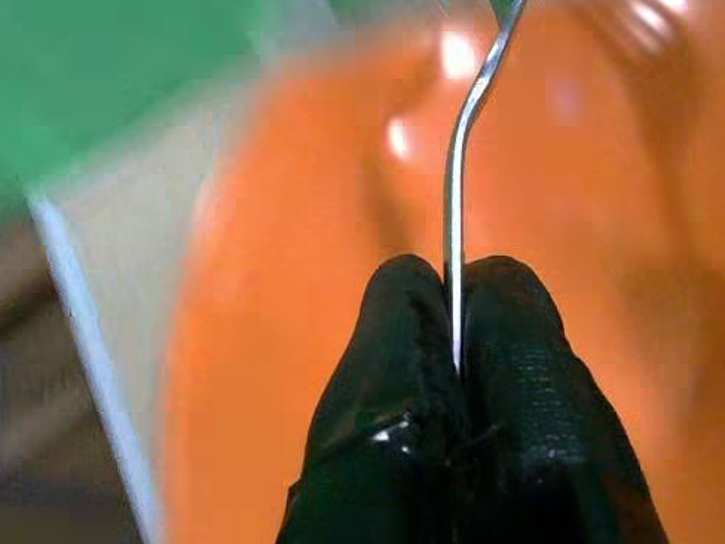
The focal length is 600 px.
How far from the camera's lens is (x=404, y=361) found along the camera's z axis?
0.215 ft

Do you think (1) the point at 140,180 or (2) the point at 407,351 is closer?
(2) the point at 407,351

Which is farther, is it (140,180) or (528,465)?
(140,180)

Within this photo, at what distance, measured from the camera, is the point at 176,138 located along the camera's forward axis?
0.292 m

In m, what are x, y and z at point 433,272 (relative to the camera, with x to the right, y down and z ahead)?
(0.010, 0.000, 0.085)

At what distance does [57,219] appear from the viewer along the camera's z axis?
296mm

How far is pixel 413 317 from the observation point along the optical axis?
0.072 metres

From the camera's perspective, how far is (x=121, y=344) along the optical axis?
0.792 feet

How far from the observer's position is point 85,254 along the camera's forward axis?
0.277 metres

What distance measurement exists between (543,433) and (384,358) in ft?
0.061

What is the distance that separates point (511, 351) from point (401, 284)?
1.8cm

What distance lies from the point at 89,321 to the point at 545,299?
0.733 ft

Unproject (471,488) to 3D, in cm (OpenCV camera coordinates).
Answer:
(1.1, 2.3, 6.4)

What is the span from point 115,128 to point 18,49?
5.0 centimetres

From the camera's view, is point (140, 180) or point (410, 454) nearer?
point (410, 454)

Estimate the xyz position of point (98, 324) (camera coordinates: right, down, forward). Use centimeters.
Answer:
(-10.6, 2.1, 25.3)

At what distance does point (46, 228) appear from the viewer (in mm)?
296

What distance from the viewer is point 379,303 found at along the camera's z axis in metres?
0.077

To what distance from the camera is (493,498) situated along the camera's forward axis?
6.1 cm

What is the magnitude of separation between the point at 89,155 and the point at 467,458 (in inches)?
10.93
